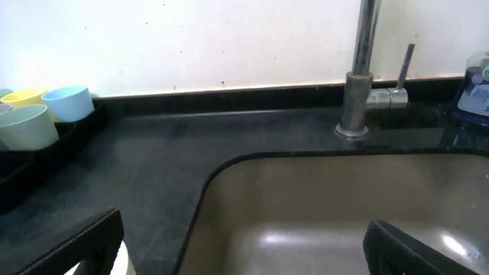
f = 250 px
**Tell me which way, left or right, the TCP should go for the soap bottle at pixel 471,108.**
right

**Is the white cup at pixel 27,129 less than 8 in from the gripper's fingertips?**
no

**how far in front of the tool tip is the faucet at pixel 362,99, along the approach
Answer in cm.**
27.3 cm

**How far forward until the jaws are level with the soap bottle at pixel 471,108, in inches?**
11.5 in

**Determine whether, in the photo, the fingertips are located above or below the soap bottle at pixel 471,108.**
below

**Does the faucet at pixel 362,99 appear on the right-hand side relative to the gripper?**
yes

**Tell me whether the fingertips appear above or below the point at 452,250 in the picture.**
above

